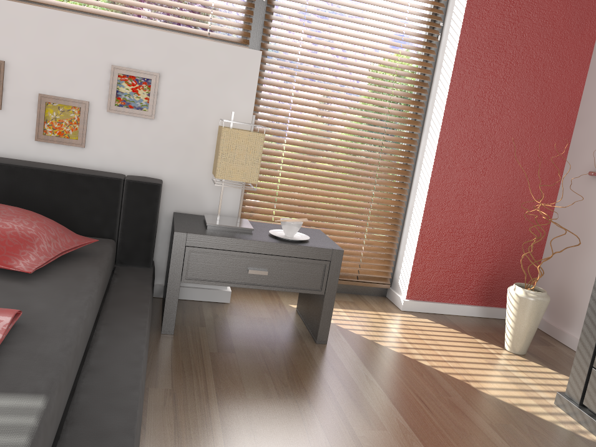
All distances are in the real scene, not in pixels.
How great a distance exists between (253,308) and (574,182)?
1871 millimetres

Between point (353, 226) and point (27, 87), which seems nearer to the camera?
point (27, 87)

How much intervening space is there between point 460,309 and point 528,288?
1.78 ft

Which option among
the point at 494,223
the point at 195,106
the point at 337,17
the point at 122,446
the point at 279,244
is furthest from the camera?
the point at 494,223

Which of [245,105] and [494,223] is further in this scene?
[494,223]

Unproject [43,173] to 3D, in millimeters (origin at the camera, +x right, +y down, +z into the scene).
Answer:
(-1026, -200, 2241)

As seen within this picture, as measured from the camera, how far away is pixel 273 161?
9.52ft

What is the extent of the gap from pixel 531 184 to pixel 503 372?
1.17 m

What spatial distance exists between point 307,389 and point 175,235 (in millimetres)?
766

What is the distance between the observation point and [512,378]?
2.36 meters

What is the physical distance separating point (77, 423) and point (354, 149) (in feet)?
7.12

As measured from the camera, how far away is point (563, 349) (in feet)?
9.33

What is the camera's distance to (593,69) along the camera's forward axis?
117 inches

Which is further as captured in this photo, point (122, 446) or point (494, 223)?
point (494, 223)

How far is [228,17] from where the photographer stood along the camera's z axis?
2697 millimetres

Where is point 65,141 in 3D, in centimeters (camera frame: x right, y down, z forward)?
(-100, -35, 240)

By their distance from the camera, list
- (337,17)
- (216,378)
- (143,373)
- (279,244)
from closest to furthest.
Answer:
(143,373)
(216,378)
(279,244)
(337,17)

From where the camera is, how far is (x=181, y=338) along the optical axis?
7.28ft

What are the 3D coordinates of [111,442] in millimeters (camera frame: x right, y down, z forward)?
(-395, 464, 1179)

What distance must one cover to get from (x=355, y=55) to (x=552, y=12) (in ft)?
3.47

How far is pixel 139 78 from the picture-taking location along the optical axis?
2.42m

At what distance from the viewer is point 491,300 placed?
318cm

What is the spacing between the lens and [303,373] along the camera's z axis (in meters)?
2.08
